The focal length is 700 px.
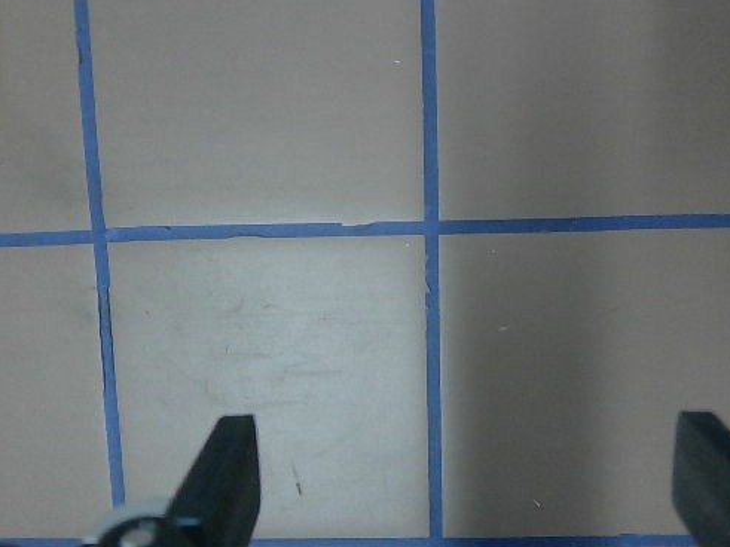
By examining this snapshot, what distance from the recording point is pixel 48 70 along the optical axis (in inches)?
19.99

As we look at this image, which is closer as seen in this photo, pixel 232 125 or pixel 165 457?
pixel 232 125

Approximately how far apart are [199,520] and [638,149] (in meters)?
0.44

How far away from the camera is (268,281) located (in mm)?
515

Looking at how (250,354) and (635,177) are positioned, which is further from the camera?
(250,354)

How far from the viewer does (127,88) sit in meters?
0.50

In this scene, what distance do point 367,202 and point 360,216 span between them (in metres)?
0.01

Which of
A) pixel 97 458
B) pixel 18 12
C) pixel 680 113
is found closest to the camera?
pixel 680 113

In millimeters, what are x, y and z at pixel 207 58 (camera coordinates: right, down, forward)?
(-110, -151, 495)

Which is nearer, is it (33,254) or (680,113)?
(680,113)

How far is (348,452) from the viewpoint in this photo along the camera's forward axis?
1.734ft

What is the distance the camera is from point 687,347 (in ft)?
1.61

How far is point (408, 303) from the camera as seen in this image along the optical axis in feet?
1.66

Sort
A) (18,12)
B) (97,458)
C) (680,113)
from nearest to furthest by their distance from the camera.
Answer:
(680,113) → (18,12) → (97,458)

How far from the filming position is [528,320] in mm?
499

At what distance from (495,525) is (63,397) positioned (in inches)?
13.44

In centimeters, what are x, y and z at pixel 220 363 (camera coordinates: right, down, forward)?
(-10.7, 6.7, 52.8)

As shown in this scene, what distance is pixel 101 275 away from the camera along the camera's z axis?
1.729 ft

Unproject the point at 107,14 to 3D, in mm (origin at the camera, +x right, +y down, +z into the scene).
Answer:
(-180, -182, 497)

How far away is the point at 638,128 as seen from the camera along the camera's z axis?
0.47 m

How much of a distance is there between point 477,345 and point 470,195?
110 mm

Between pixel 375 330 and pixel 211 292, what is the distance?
0.405 ft

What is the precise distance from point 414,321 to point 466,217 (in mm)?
85
